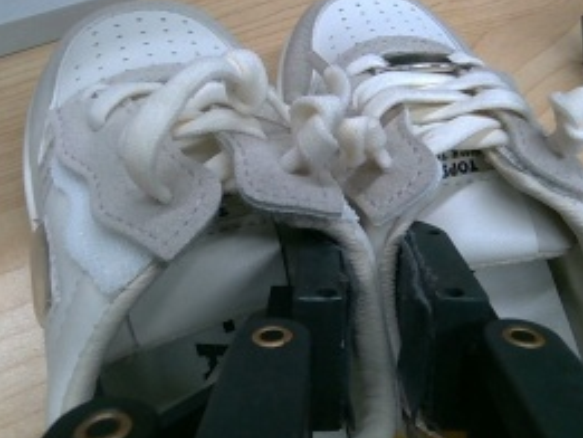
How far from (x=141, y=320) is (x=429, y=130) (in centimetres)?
7.5

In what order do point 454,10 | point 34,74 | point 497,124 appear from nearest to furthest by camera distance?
point 497,124
point 34,74
point 454,10

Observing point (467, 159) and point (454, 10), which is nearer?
point (467, 159)

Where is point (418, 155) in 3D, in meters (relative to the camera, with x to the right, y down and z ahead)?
(0.026, -0.013, 0.099)

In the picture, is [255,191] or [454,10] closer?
[255,191]

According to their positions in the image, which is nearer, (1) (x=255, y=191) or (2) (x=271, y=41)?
(1) (x=255, y=191)

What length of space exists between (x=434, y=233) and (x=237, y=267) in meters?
0.040

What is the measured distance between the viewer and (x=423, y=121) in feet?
0.371

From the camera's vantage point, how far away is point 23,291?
144 mm

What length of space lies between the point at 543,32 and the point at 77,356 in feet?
0.764

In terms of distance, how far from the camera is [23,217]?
0.504 ft

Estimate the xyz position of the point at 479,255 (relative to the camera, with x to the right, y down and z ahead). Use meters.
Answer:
(0.042, 0.008, 0.105)

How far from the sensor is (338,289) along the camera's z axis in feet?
0.257

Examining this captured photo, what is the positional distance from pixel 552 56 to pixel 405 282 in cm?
18.0

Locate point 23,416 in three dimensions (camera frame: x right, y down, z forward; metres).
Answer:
(-0.070, 0.052, 0.129)

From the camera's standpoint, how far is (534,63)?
0.210 meters

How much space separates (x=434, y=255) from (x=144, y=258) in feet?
0.168

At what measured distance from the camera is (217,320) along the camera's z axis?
0.319ft

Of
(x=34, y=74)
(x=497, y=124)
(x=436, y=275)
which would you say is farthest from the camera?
(x=34, y=74)

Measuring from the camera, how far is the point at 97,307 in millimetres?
84

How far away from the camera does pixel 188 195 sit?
3.52 inches

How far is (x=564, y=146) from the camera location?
105 millimetres
